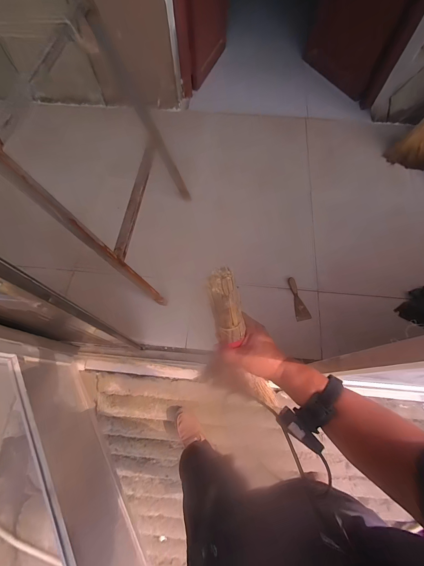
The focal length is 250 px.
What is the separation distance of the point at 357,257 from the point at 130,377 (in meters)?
1.36

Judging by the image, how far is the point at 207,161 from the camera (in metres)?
1.91

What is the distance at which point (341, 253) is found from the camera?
1.48 meters

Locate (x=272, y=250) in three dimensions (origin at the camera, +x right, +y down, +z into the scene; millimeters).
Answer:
(320, -177, 1331)

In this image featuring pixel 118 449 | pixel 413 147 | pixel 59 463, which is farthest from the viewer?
pixel 413 147

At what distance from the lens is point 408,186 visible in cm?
138.2

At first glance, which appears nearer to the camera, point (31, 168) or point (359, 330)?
point (359, 330)

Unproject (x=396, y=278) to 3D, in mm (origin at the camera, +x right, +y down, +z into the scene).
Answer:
(960, -28, 1302)

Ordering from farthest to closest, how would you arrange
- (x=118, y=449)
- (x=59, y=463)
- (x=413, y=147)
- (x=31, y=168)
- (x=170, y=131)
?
(x=170, y=131) > (x=31, y=168) > (x=413, y=147) > (x=118, y=449) > (x=59, y=463)

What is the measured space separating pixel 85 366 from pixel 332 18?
245.7cm

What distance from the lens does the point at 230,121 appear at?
5.787 feet

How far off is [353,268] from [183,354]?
1078mm

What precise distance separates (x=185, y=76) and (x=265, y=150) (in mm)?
670

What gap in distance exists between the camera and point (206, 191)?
198.1 centimetres

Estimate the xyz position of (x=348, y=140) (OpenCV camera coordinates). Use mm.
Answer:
(813, -850, 1464)

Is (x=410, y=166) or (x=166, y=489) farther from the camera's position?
(x=410, y=166)

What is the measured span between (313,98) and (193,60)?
894mm

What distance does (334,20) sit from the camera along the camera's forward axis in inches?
60.75

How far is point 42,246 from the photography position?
1.64 meters

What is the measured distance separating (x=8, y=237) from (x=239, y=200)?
4.965 ft

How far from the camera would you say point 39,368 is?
2.858 feet

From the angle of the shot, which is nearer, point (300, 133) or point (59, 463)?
point (59, 463)

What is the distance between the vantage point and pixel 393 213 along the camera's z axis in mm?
1326
